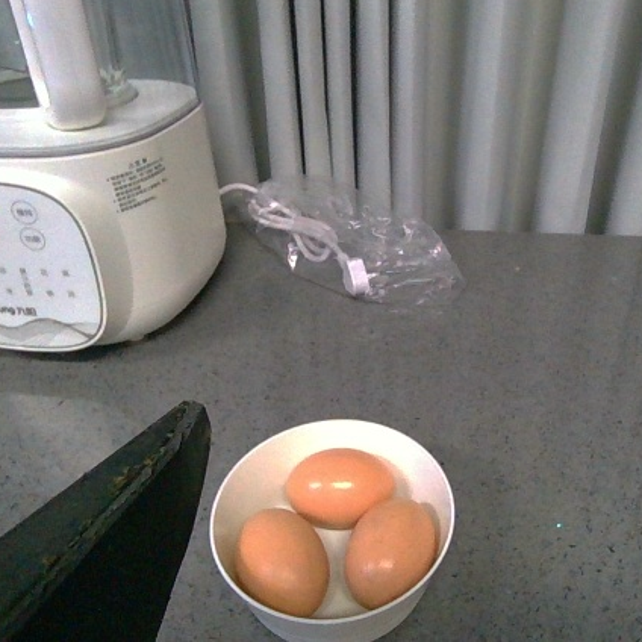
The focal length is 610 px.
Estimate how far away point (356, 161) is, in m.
0.67
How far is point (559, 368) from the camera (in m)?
0.47
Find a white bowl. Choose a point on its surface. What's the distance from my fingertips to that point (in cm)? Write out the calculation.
Where the fingertips would meet: at (441, 421), depth: about 10.0 cm
White bowl: at (253, 483), depth: about 32.2 cm
Forward = object depth - fingertip depth = 32.2 - 10.0 = 22.2 cm
Right of the fingertips: about -8.3 cm
Down from the fingertips: about 8.3 cm
Straight-line distance = sqrt(forward^2 + right^2 + down^2) = sqrt(22.2^2 + (-8.3)^2 + 8.3^2) = 25.1 cm
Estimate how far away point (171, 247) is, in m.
0.46
